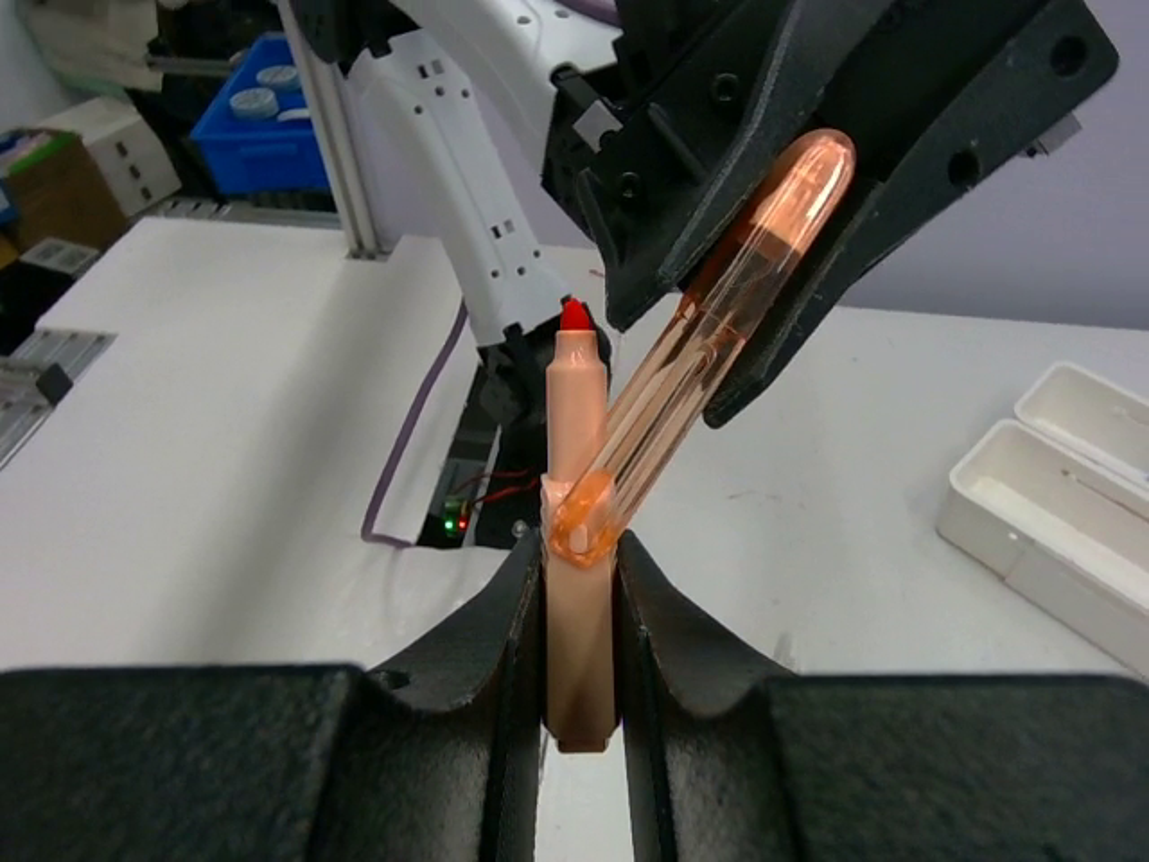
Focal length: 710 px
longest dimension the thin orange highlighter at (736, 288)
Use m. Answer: 0.086 m
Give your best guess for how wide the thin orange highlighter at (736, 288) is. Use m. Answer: 0.012 m
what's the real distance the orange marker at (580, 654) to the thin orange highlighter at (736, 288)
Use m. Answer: 0.064 m
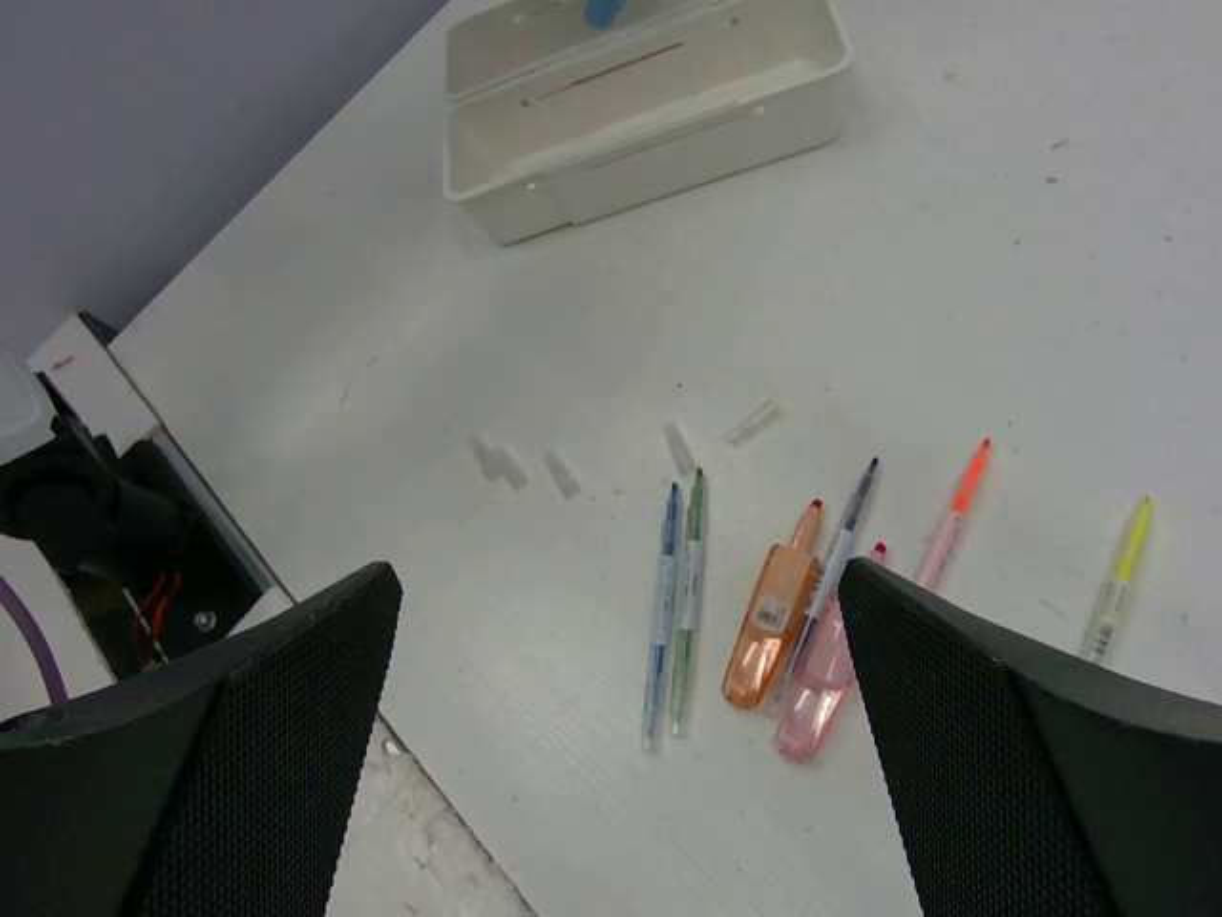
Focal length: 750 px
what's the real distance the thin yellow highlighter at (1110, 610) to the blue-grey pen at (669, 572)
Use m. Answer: 0.207 m
